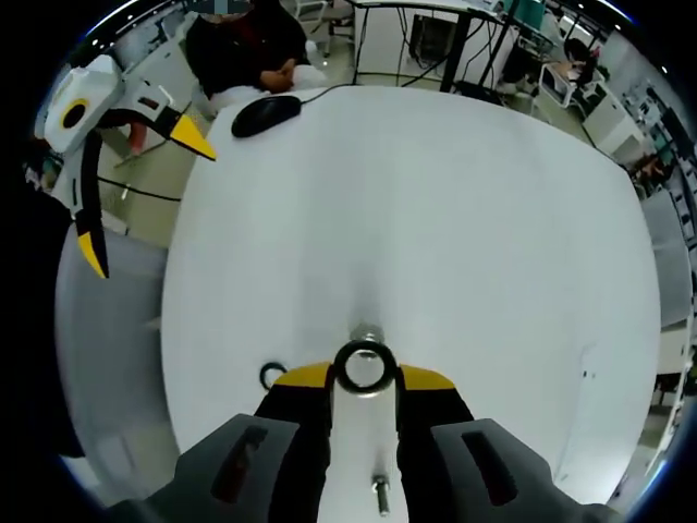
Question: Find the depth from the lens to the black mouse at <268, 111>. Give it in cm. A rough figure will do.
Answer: 26 cm.

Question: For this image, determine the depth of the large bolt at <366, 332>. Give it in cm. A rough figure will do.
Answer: 19 cm.

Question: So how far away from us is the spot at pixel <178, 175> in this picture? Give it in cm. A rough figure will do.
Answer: 102 cm.

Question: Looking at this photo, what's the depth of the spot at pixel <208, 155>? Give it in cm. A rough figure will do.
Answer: 14 cm.

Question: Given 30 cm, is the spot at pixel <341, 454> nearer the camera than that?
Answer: Yep.

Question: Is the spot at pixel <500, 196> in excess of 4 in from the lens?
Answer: Yep.

